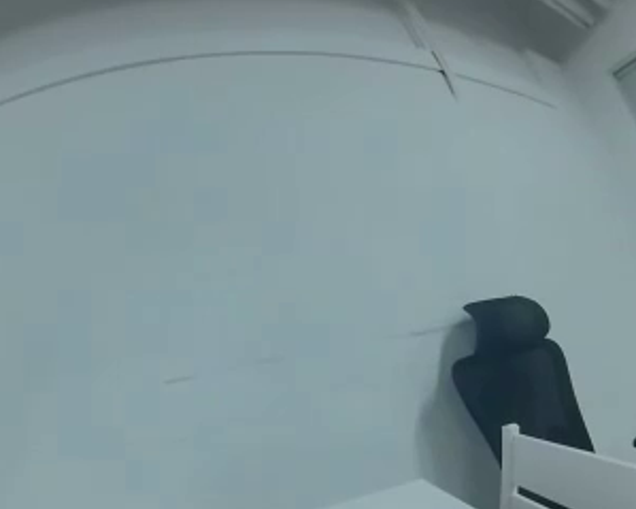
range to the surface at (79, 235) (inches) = 30.2
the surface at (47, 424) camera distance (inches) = 22.3
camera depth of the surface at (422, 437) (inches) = 34.1
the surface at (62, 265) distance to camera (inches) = 28.5
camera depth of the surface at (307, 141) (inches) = 42.6
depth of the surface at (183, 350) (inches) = 29.4
